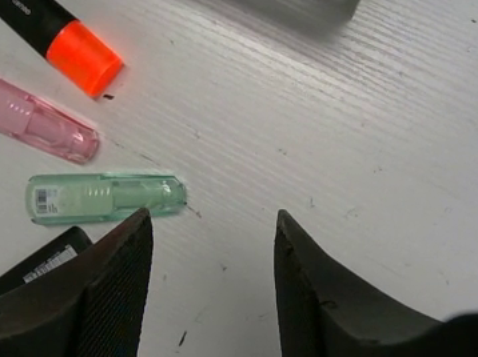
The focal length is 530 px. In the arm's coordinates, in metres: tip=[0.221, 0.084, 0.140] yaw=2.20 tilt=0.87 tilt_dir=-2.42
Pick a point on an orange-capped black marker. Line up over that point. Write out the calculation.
Orange-capped black marker: at (56, 35)
Spot straight below the gripper: (249, 189)
Offset right in the image ~ -0.099 m
Offset up in the image ~ 0.080 m
Image right, in the arm's axes = (cos(yaw), sin(yaw)) = (cos(2.20), sin(2.20)) = (-0.589, 0.808)
Image up, in the arm's axes = (-sin(yaw), cos(yaw)) = (-0.808, -0.589)
Move = offset right * image right + offset up * image up = -0.099 * (-0.589, 0.808) + 0.080 * (-0.808, -0.589) = (-0.006, -0.127) m
Target = tip + move = (0.221, 0.084) + (-0.006, -0.127) = (0.215, -0.043) m
Distance to move = sqrt((-0.006)**2 + (-0.127)**2) = 0.127 m
Lined up before moving (within 0.02 m)? 0.127 >= 0.02, so no
